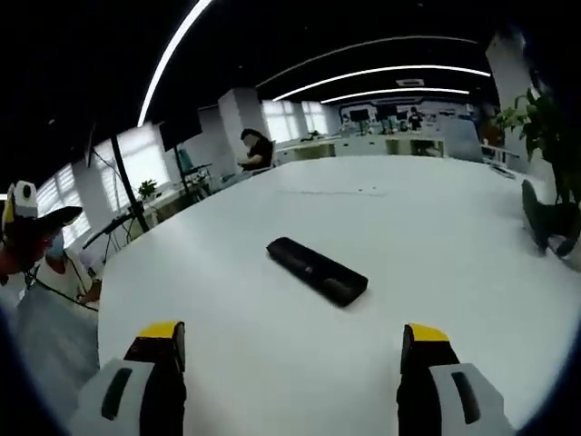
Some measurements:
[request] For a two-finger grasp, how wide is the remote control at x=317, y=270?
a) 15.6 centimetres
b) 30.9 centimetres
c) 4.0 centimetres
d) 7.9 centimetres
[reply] c) 4.0 centimetres
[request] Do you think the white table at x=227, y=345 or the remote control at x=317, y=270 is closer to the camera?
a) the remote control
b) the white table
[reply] b) the white table
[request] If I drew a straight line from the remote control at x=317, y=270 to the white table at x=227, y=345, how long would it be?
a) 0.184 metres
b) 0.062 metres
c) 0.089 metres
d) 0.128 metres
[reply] d) 0.128 metres
